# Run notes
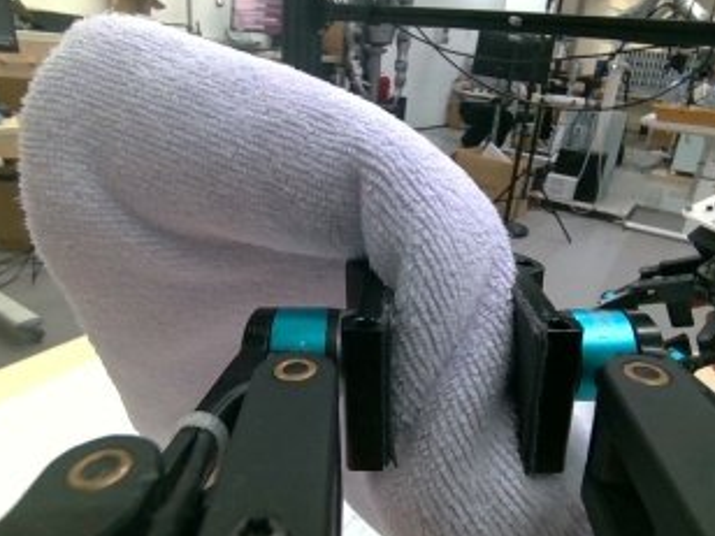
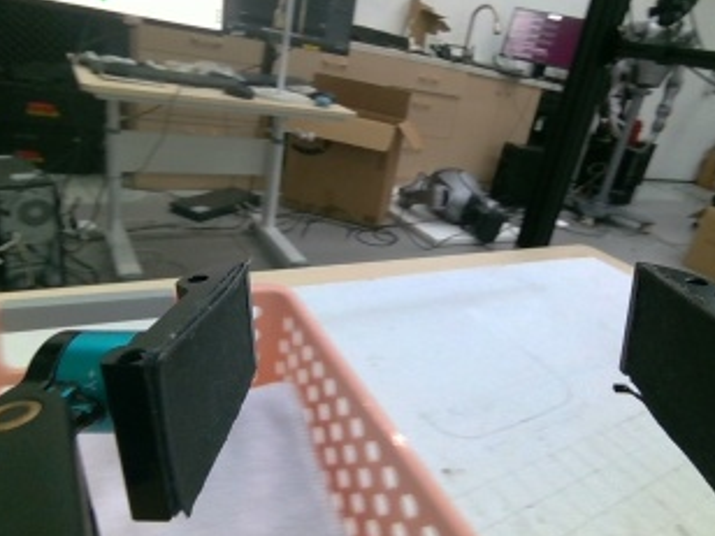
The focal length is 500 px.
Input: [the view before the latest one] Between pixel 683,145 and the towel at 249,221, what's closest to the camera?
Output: The closer one is the towel at 249,221.
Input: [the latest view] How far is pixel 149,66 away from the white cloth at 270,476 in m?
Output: I'd say 1.59m.
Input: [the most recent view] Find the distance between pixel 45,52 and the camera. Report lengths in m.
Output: Estimated at 2.22m.
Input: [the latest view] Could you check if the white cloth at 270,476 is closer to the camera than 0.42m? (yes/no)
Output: Yes.
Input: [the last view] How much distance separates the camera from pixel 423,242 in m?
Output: About 2.44m.
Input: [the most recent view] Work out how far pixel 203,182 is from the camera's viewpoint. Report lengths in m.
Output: I'd say 2.48m.
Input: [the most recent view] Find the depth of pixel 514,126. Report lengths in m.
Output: Estimated at 3.34m.
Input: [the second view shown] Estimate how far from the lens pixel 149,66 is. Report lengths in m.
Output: Pixel 149,66 sits about 1.56m away.
